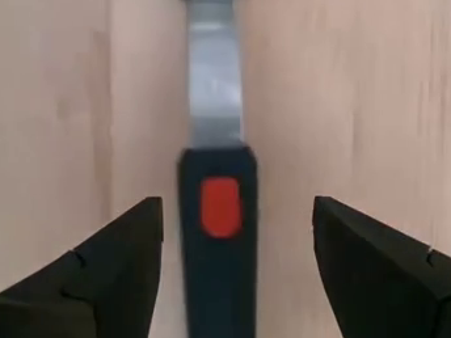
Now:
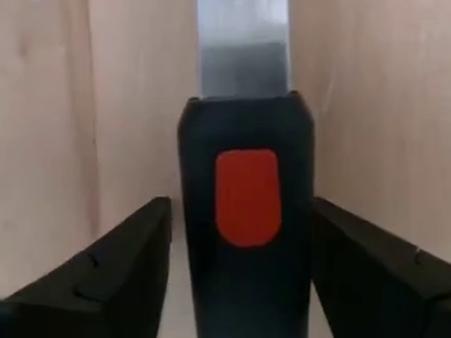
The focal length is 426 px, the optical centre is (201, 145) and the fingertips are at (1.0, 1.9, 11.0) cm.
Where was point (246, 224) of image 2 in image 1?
[219, 224]
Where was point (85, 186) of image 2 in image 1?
[102, 200]
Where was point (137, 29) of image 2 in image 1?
[144, 99]
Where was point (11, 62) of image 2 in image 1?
[52, 119]
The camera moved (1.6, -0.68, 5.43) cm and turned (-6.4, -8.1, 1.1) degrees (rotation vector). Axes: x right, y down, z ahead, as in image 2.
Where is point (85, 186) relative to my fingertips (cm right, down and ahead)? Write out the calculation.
In image 1: (102, 200)
Lens distortion: small
Corrected for the turn = (102, 200) rotated by (6.4, 8.1, -1.1) degrees = (165, 153)
Disparity in x = 165 - 85 = 80 px
Pixels from centre = 165 - 201 = -36 px
Depth = (focal length * move right - pixels from centre * move ahead) / disparity = (426 * 1.6 - (-36) * 5.43) / 80 = (681.6 - (-195.48)) / 80 = 877.08 / 80 = 11.0 cm
Right of the camera = (x - centre x) * depth / focal length = (85 - 201) * 11.0 / 426 = -3.0 cm
Down from the camera = (y - centre y) * depth / focal length = (186 - 145) * 11.0 / 426 = 1.1 cm
From the fingertips = (right, down, depth) - fingertips = (-3.0, 1.1, 11.0) - (1.0, 1.9, 11.0) = (-4.0, -0.8, 0.0) cm
Between the fingers? maybe
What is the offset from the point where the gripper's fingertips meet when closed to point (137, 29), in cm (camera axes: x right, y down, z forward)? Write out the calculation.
In image 1: (144, 99)
Lens distortion: small
Corrected for the turn = (144, 99) rotated by (6.4, 8.1, -1.1) degrees = (203, 51)
Disparity in x = 203 - 137 = 66 px
Pixels from centre = 203 - 201 = 2 px
Depth = (focal length * move right - pixels from centre * move ahead) / disparity = (426 * 1.6 - 2 * 5.43) / 66 = (681.6 - 10.86) / 66 = 670.74 / 66 = 10.2 cm
Right of the camera = (x - centre x) * depth / focal length = (137 - 201) * 10.2 / 426 = -1.5 cm
Down from the camera = (y - centre y) * depth / focal length = (29 - 145) * 10.2 / 426 = -2.8 cm
From the fingertips = (right, down, depth) - fingertips = (-1.5, -2.8, 10.2) - (1.0, 1.9, 11.0) = (-2.5, -4.7, -0.8) cm
Between the fingers? no
